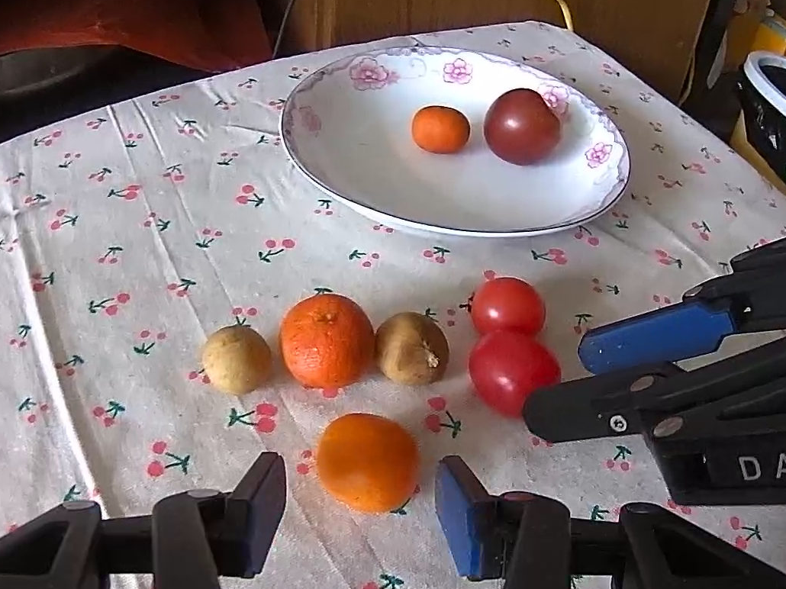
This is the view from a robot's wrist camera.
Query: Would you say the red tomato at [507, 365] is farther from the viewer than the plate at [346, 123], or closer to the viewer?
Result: closer
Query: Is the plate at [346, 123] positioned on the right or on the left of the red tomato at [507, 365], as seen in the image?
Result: left
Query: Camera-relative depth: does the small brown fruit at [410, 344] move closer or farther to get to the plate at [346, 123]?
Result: farther
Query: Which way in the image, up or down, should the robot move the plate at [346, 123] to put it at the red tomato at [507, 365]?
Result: down
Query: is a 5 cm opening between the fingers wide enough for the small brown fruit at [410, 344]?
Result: yep
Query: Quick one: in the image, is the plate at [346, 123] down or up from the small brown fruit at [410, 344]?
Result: up
